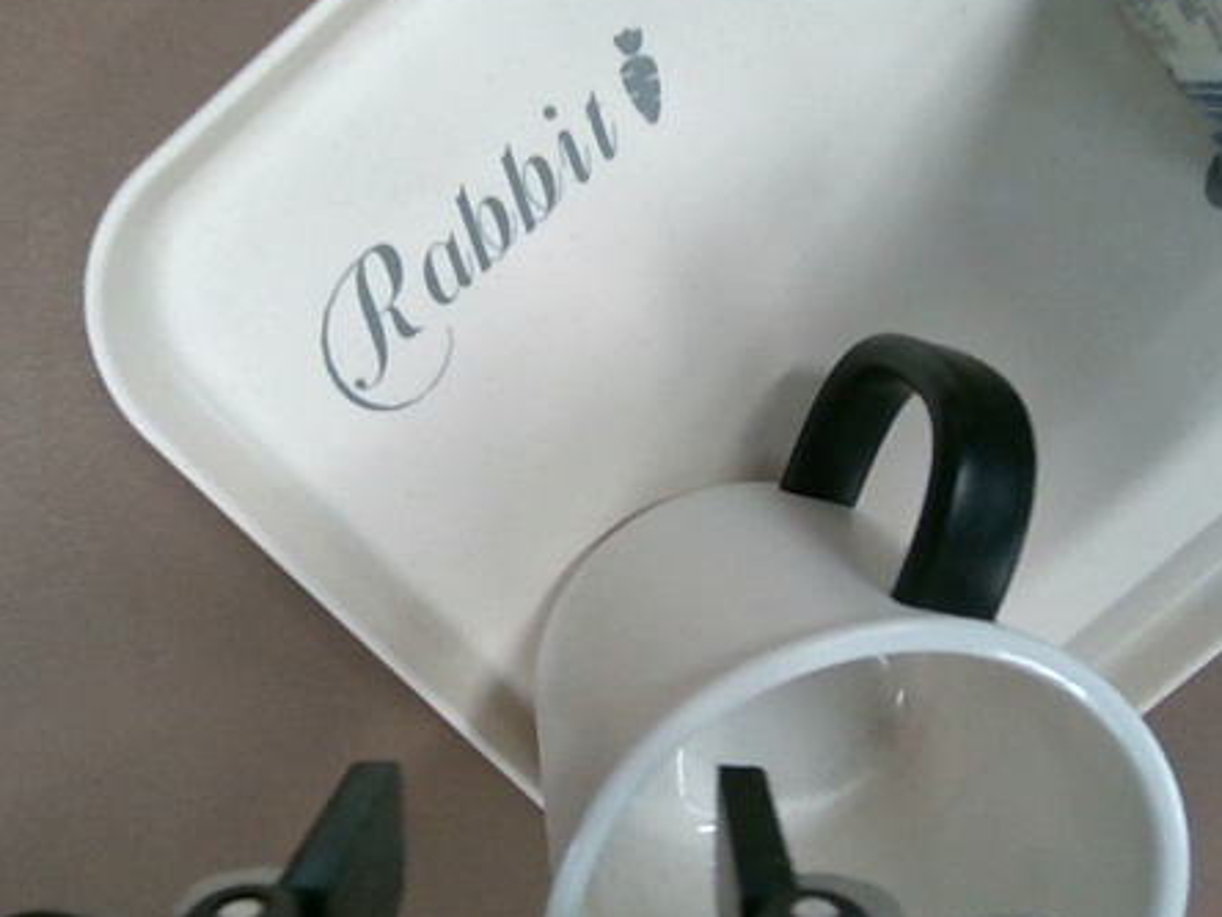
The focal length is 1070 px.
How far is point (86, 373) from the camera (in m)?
0.20
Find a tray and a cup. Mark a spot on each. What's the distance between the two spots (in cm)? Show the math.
Tray: at (738, 78), depth ≈ 20.2 cm
Cup: at (964, 780), depth ≈ 21.2 cm
Offset in the image plane ≈ 14.4 cm
Depth offset = 21.2 - 20.2 = 1.0 cm
Straight-line distance = sqrt(offset in the image plane^2 + depth offset^2) = sqrt(14.4^2 + 1.0^2) = 14.4 cm
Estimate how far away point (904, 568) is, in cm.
14.9
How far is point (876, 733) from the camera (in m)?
0.24
